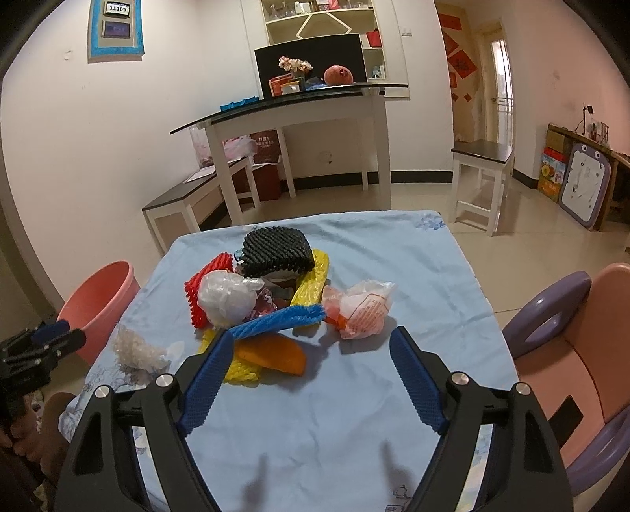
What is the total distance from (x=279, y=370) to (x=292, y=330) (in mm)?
57

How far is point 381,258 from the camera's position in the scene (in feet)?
1.026

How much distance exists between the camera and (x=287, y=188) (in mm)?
2032

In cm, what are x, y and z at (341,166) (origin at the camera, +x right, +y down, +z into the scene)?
(23.8, -84.2, 191.0)

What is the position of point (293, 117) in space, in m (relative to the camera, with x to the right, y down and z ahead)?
(-0.065, -0.501, 0.703)

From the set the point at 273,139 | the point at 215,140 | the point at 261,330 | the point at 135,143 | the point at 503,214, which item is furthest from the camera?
the point at 273,139

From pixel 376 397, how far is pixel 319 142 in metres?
1.977

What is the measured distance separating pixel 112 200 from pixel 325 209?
1.335 m

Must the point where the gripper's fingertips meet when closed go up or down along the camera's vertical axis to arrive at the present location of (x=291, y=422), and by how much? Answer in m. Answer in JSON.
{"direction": "down", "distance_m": 0.087}

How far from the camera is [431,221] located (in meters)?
0.355

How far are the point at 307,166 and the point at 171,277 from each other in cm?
180.5

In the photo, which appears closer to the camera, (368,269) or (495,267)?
(368,269)

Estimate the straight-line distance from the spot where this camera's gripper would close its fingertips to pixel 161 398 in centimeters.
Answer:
8.7

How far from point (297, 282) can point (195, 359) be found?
0.192 m

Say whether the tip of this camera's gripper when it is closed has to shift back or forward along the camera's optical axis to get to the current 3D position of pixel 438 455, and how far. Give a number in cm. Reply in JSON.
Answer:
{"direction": "back", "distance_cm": 8.9}

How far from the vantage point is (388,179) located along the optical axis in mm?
808

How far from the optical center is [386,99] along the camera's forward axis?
4.983 ft

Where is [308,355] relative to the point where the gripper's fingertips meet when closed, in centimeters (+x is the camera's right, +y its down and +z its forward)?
(-0.6, 4.7, 8.9)

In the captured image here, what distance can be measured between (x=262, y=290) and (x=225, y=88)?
2.084 meters

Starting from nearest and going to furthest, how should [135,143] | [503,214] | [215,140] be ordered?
[215,140] < [135,143] < [503,214]

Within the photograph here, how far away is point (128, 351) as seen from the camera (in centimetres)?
19.7

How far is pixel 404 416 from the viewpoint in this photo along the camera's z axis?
5.90 inches

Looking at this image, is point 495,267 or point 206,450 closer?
point 206,450

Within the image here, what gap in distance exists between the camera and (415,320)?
0.736 ft

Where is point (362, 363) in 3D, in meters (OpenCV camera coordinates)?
(0.044, 0.085, 0.200)

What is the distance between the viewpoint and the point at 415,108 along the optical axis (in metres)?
1.527

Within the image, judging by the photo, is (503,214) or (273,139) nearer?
(503,214)
